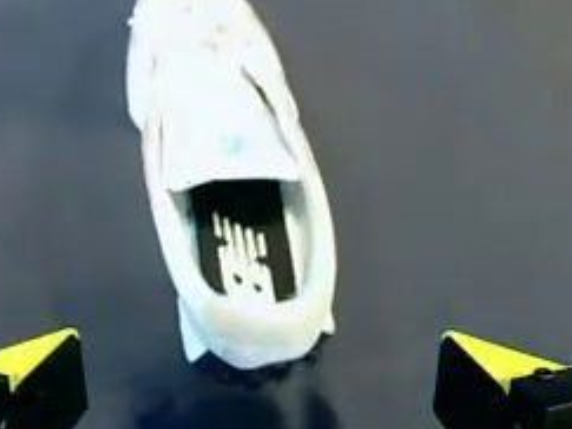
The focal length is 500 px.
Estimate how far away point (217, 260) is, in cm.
27.8
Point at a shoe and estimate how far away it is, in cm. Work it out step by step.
Position in the image: (229, 149)
Edge pixels: (146, 183), (309, 145)
Apparent size = √((309 - 146)² + (183 - 145)²) = 167 px
Real size ≈ 8.7 cm
Distance = focal length × real size / apparent size = 500 × 8.7 / 167 = 26.0 cm
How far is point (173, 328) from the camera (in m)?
0.301
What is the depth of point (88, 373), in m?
0.284
